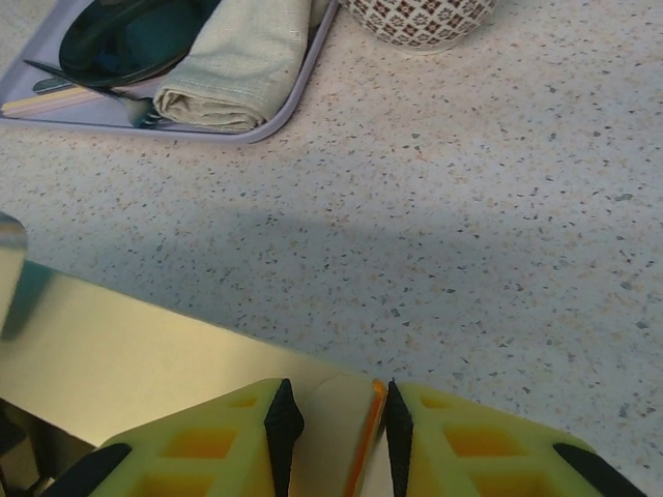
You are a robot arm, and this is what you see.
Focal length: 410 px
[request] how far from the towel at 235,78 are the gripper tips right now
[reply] 22.5 centimeters
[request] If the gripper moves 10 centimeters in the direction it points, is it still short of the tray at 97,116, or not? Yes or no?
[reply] yes
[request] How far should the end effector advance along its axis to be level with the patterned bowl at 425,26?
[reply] 17.4 centimeters
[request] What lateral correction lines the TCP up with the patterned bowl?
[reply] right 4.6 centimeters
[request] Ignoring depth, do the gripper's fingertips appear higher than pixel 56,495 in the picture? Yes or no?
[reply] yes
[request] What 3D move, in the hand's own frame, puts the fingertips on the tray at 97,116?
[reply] left 19.1 centimeters, up 2.8 centimeters and forward 26.8 centimeters
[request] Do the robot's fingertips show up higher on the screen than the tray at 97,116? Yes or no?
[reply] no
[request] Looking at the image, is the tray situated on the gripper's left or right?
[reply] left
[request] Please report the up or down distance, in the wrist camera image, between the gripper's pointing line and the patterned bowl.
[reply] up 8.5 centimeters
